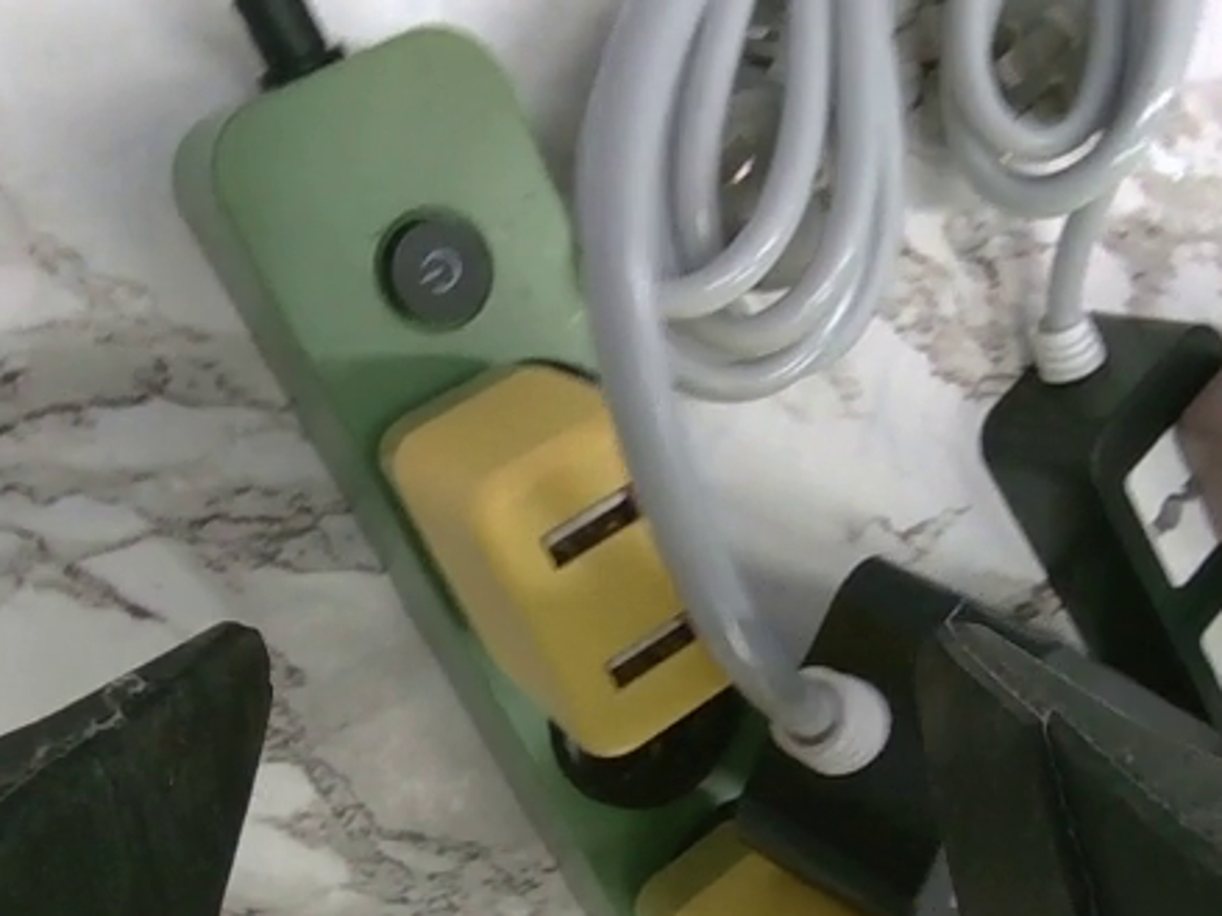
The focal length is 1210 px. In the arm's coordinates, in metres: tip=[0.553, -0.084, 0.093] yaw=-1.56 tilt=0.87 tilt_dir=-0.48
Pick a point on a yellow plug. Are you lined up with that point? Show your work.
Yellow plug: pixel (563, 558)
Spot straight below the gripper: (598, 651)
Gap right in the picture ≈ -0.007 m
Gap up in the picture ≈ 0.013 m
Picture right, in the arm's axes = (cos(yaw), sin(yaw)) = (cos(-1.56), sin(-1.56)) = (0.011, -1.000)
Picture up, in the arm's axes = (-sin(yaw), cos(yaw)) = (1.000, 0.011)
Move = gap right · picture right + gap up · picture up = -0.007 · (0.011, -1.000) + 0.013 · (1.000, 0.011) = (0.013, 0.007) m
Goal = tip + move = (0.553, -0.084) + (0.013, 0.007) = (0.566, -0.077) m
Distance to move = √(0.013² + 0.007²) = 0.015 m
Lined up (within 0.02 m)? 0.015 < 0.02, so yes
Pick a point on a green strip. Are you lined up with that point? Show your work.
Green strip: pixel (335, 157)
Spot straight below the gripper: (598, 651)
Gap right in the picture ≈ -0.020 m
Gap up in the picture ≈ 0.063 m
Picture right, in the arm's axes = (cos(yaw), sin(yaw)) = (cos(-1.56), sin(-1.56)) = (0.011, -1.000)
Picture up, in the arm's axes = (-sin(yaw), cos(yaw)) = (1.000, 0.011)
Move = gap right · picture right + gap up · picture up = -0.020 · (0.011, -1.000) + 0.063 · (1.000, 0.011) = (0.063, 0.021) m
Goal = tip + move = (0.553, -0.084) + (0.063, 0.021) = (0.616, -0.063) m
Distance to move = √(0.063² + 0.021²) = 0.066 m
Lined up (within 0.02 m)? 0.066 ≥ 0.02, so no
